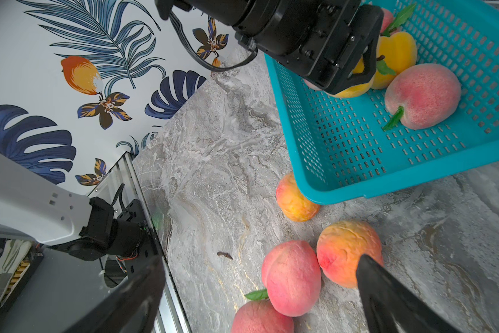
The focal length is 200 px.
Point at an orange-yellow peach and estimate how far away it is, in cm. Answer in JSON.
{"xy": [349, 238], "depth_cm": 21.3}
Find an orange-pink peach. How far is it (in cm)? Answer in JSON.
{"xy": [291, 275], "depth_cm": 21.6}
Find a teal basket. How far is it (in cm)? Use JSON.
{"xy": [351, 160], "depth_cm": 31.6}
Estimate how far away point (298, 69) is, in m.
0.178
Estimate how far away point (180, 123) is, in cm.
57.5
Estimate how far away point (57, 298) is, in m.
0.469
